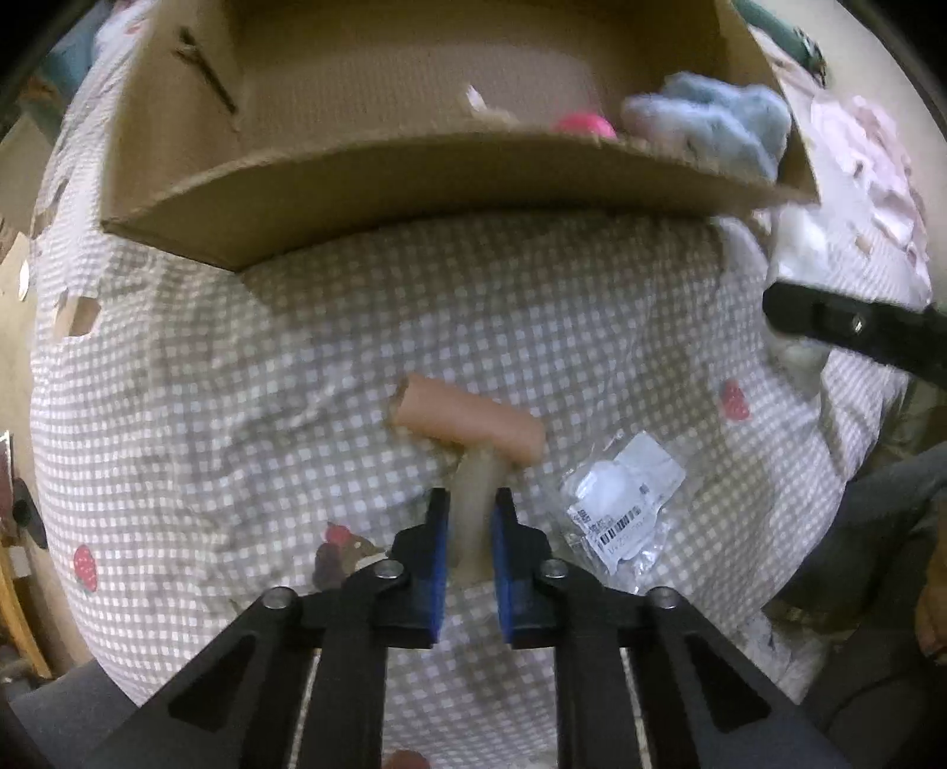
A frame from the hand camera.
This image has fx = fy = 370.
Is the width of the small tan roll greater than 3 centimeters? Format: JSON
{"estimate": false}
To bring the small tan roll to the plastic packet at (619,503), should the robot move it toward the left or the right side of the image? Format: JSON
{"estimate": "right"}
